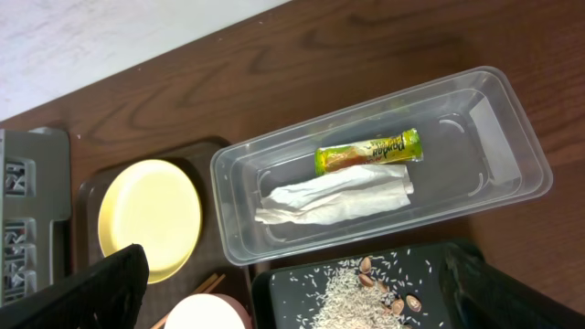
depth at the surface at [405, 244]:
36.7 cm
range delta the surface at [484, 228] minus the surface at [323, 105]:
-7.9 cm
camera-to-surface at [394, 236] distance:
37.2 cm
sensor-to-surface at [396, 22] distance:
41.7 cm
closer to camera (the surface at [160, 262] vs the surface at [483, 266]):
the surface at [483, 266]
